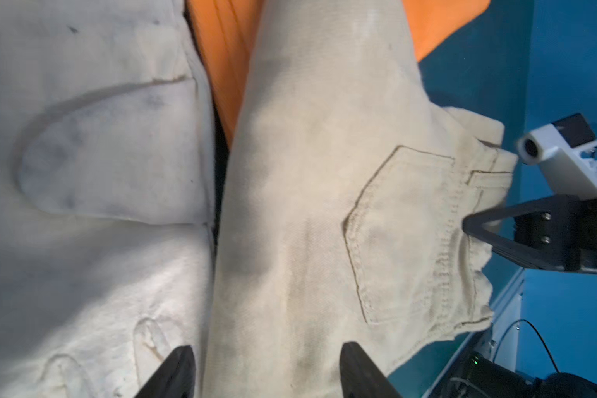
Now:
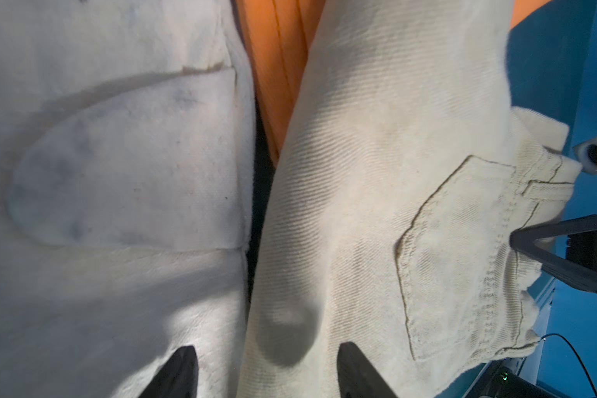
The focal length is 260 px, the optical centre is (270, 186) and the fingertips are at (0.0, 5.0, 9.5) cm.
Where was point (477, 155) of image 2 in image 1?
[406, 145]
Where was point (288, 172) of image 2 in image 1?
[238, 156]
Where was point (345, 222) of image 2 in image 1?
[291, 199]
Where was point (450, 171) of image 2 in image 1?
[382, 158]
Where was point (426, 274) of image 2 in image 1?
[373, 248]
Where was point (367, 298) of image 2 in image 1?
[317, 265]
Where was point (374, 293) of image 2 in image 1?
[324, 261]
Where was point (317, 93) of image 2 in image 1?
[252, 95]
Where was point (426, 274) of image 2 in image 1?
[374, 248]
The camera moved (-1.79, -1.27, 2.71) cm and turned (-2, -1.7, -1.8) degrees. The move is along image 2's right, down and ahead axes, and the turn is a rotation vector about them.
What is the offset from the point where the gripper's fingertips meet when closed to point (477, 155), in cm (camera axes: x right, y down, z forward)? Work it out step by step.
Same point in image 1: (406, 145)
Lens distortion: small
With the camera's turn undone = (406, 145) rotated by (2, 1.7, 1.8) degrees = (418, 139)
Parallax in x = 418 - 477 = -59 px
Pixels from centre = 418 - 270 = 148 px
Depth = (focal length * move right - pixels from centre * move ahead) / parallax = (260 * (-1.79) - 148 * 2.71) / (-59) = (-465.4 - 401.08) / (-59) = -866.48 / (-59) = 14.7 cm
Right of the camera = (x - centre x) * depth / focal length = (477 - 270) * 14.7 / 260 = 11.7 cm
Down from the camera = (y - centre y) * depth / focal length = (155 - 186) * 14.7 / 260 = -1.8 cm
From the fingertips = (right, down, depth) - fingertips = (11.7, -1.8, 14.7) - (0.0, 5.0, 9.5) = (11.7, -6.8, 5.2) cm
Is that point where the fingertips would close? no
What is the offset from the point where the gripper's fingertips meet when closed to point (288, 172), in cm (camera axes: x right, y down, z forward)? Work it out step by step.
Same point in image 1: (238, 156)
Lens distortion: small
With the camera's turn undone = (238, 156) rotated by (2, 1.7, 1.8) degrees = (247, 146)
Parallax in x = 247 - 288 = -41 px
Pixels from centre = 247 - 270 = -23 px
Depth = (focal length * move right - pixels from centre * move ahead) / parallax = (260 * (-1.79) - (-23) * 2.71) / (-41) = (-465.4 - (-62.33)) / (-41) = -403.07 / (-41) = 9.8 cm
Right of the camera = (x - centre x) * depth / focal length = (288 - 270) * 9.8 / 260 = 0.7 cm
Down from the camera = (y - centre y) * depth / focal length = (172 - 186) * 9.8 / 260 = -0.5 cm
From the fingertips = (right, down, depth) - fingertips = (0.7, -0.5, 9.8) - (0.0, 5.0, 9.5) = (0.7, -5.5, 0.3) cm
Is that point where the fingertips would close? no
